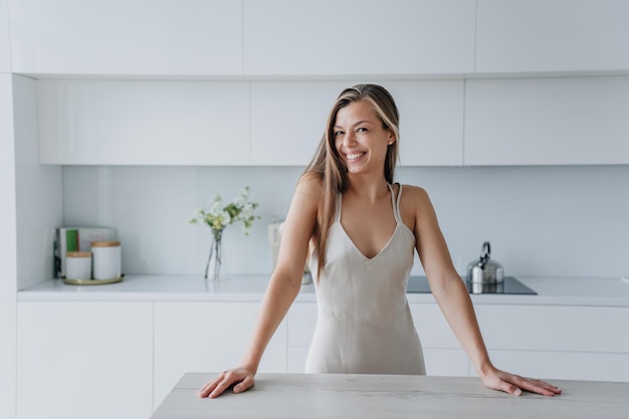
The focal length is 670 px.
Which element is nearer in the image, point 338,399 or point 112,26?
point 338,399

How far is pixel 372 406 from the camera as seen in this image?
1353 mm

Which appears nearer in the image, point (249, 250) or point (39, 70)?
point (39, 70)

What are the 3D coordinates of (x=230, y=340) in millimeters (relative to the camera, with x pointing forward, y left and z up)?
(2867, 360, -561)

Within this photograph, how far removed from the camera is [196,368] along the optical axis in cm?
289

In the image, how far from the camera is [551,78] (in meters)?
2.95

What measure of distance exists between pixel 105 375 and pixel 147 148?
102 centimetres

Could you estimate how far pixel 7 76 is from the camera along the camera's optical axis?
286 centimetres

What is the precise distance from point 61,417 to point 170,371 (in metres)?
0.52

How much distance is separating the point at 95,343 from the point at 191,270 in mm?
672

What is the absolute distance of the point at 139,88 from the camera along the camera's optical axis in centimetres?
305

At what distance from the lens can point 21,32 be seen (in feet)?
9.47

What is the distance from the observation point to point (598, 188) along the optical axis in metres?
3.29

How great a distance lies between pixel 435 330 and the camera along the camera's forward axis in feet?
9.28

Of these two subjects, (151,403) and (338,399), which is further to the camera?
(151,403)

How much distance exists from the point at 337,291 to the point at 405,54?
1.39m

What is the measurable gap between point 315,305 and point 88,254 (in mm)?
1118

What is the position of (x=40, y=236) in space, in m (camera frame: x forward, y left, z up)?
(3.11, 1.27, -0.13)

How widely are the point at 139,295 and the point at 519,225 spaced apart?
1850 mm

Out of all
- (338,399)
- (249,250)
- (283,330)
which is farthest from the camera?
(249,250)

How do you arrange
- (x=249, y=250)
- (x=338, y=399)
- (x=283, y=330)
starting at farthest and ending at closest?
1. (x=249, y=250)
2. (x=283, y=330)
3. (x=338, y=399)

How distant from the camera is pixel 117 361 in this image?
289 centimetres

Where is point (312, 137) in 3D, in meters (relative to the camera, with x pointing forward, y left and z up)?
(3.02, 0.01, 0.33)
